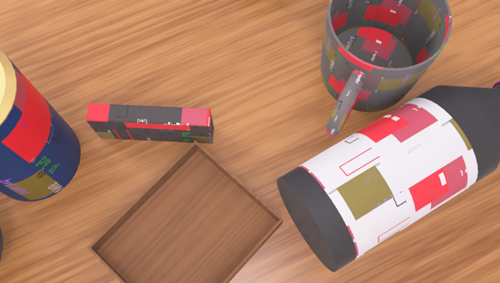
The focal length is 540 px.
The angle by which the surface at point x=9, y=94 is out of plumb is 45°.
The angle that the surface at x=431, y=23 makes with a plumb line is 2°.
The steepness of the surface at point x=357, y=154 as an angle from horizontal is 28°.
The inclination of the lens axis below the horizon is 71°.
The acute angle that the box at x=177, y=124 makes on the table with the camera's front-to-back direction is 86°.
